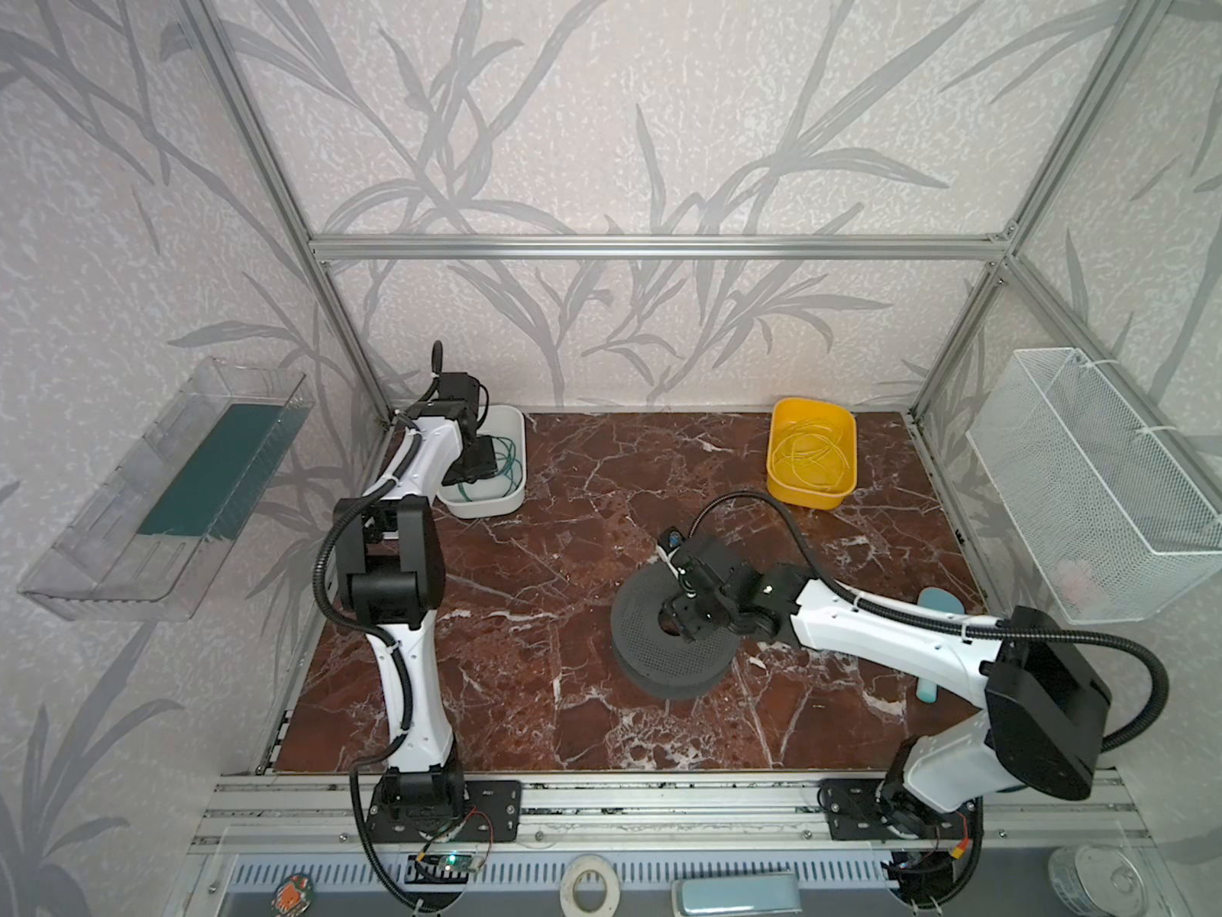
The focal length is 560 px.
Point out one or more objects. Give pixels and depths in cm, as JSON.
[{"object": "yellow cable coil", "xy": [815, 453], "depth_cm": 113.5}, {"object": "yellow plastic bin", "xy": [811, 458], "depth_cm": 113.4}]
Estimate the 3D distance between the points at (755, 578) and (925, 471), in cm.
67.2
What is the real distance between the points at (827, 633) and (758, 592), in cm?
8.0
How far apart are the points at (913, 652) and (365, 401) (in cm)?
111.5
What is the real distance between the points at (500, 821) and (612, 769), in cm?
15.9
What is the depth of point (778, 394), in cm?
126.2
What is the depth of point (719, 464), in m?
1.15
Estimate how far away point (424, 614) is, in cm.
59.8
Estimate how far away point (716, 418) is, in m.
1.23
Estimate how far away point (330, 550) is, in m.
0.51
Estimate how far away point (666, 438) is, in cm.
119.4
